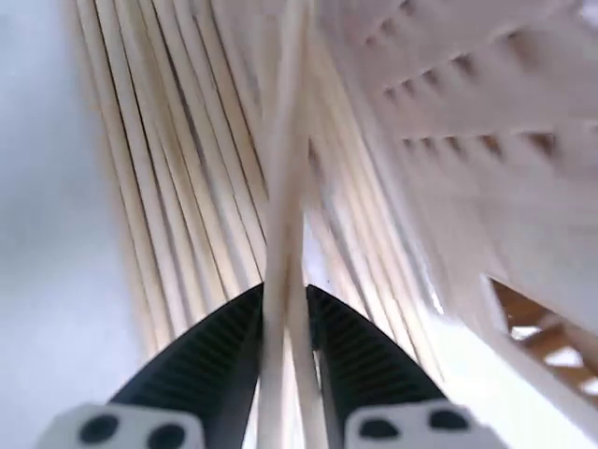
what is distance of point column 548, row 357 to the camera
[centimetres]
10.4

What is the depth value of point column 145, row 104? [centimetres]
14.7

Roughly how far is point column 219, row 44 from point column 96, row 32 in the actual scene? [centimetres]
4.2

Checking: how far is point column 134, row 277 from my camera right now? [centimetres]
16.0

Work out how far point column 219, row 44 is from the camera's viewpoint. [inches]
5.6

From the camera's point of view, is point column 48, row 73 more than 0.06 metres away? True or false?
True.

